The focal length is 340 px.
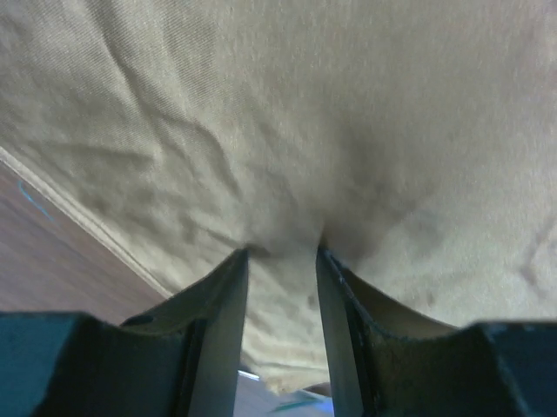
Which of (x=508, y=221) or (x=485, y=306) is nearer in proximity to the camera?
(x=508, y=221)

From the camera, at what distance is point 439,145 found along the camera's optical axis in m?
0.110

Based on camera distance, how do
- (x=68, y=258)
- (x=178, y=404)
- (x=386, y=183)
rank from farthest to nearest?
(x=68, y=258), (x=386, y=183), (x=178, y=404)

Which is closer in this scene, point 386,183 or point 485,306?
point 386,183

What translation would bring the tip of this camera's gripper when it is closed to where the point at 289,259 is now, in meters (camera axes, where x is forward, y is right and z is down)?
(0.006, 0.003, 0.003)

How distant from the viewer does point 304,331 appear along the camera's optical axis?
7.63 inches

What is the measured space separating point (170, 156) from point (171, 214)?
0.030 meters

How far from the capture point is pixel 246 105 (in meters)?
0.111

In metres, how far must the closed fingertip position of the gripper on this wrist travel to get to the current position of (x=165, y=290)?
0.078

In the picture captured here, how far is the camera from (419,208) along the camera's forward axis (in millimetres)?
128

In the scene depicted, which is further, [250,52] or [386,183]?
[386,183]

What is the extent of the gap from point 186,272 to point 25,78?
10.3 centimetres

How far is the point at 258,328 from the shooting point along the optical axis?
0.199m

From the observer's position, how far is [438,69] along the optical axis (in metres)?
0.096

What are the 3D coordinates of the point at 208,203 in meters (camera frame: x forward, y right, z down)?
(0.141, -0.032, -0.004)

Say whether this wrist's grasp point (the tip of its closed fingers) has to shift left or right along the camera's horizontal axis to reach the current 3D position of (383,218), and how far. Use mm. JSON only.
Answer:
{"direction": "right", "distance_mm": 39}

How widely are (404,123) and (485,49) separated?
28mm

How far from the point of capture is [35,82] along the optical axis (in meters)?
0.116

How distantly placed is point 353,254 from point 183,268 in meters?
0.085

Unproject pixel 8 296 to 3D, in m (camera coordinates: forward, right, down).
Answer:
(0.219, -0.180, 0.054)

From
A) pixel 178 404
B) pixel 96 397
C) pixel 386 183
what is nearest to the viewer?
pixel 96 397

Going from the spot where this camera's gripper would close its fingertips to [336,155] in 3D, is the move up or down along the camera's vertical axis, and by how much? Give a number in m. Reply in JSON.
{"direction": "up", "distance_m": 0.038}

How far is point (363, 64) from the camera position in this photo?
9.8 cm

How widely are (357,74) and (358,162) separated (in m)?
0.030

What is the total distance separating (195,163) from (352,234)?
6.8 cm

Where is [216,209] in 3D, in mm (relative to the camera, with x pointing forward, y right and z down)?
(142, -29, -2)

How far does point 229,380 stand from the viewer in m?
0.100
